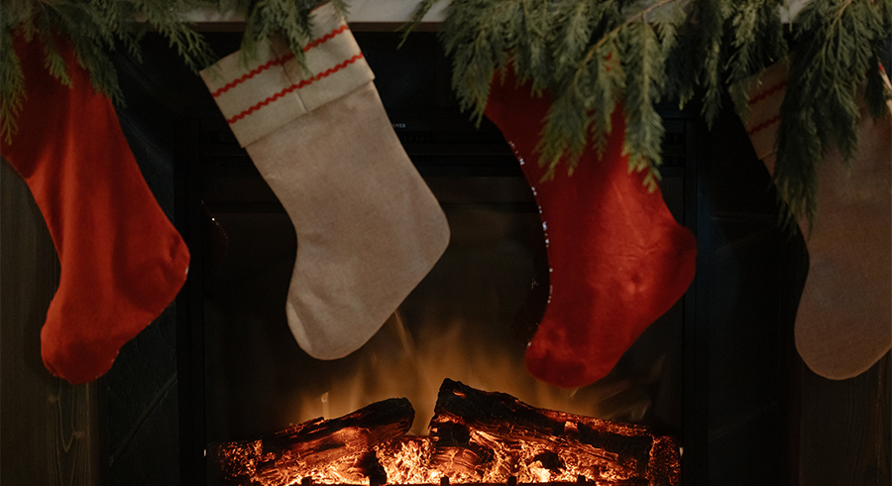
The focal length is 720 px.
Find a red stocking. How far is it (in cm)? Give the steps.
Location: (596, 249)
Opposite edges: (509, 76), (619, 356)
Span in the image = √((619 − 509)² + (356 − 76)²) = 301 px
Real span ≈ 37.0 cm
Distance = focal length × real span / span in the image = 720 × 37.0 / 301 = 88.5 cm
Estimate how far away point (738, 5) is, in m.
0.842
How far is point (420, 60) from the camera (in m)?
0.986
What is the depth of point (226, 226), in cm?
101.2
